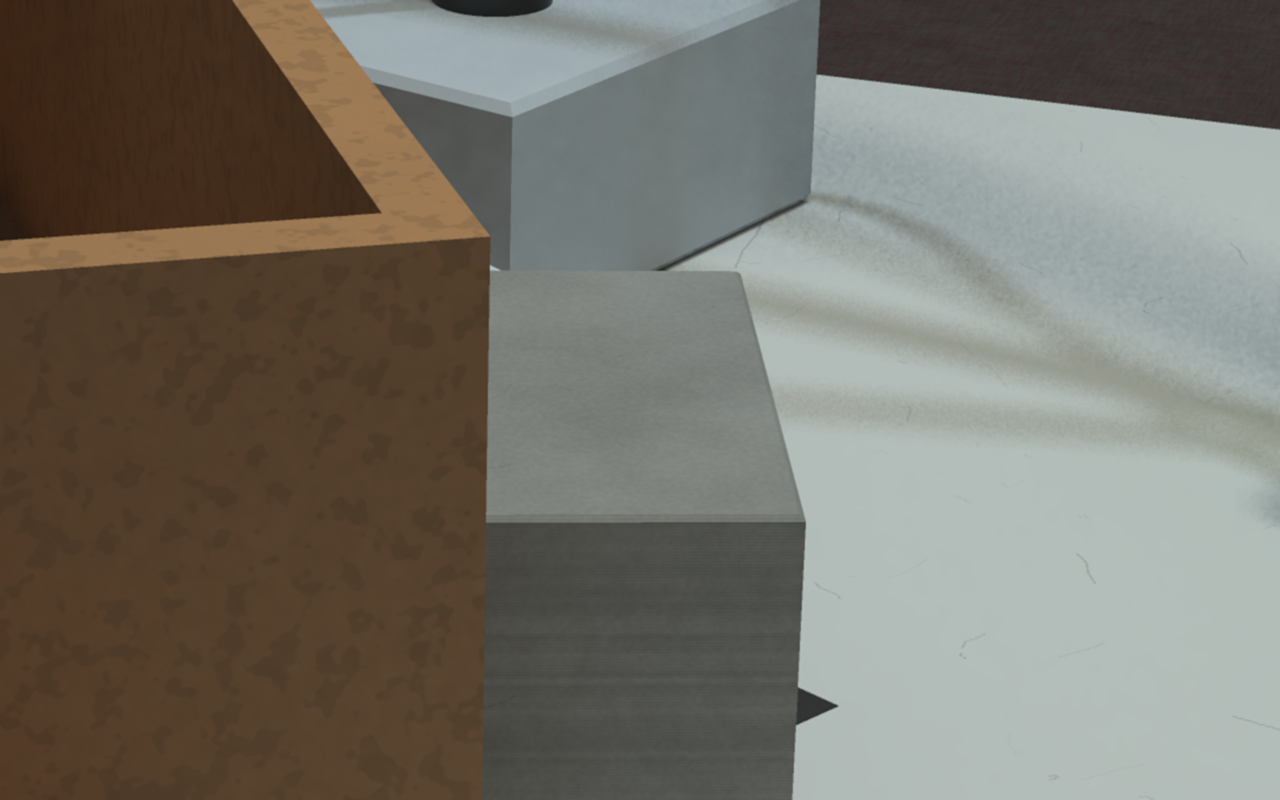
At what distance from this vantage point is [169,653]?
0.485m

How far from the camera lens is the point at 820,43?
156.46 inches

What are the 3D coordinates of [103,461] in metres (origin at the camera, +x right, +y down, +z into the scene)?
(-0.065, 0.007, 0.473)

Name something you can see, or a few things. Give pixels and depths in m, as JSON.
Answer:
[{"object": "box", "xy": [636, 544], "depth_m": 0.539}]

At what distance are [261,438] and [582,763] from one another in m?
0.095

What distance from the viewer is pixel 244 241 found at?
1.551 ft

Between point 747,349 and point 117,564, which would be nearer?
point 117,564

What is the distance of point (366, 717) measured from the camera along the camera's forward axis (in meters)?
0.497

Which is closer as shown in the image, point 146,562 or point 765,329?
point 146,562

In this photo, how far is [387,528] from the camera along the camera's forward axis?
48.7cm

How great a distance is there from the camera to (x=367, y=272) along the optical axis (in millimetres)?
474

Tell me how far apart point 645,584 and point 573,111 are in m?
0.242

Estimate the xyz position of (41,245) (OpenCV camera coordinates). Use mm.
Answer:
(-72, -18, 469)

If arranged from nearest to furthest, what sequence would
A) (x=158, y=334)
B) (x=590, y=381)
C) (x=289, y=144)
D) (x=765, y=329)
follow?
(x=158, y=334), (x=289, y=144), (x=590, y=381), (x=765, y=329)

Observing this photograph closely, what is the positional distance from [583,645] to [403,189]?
0.272 feet

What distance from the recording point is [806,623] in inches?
25.88

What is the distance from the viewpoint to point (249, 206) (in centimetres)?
56.6

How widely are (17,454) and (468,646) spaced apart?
0.211 feet
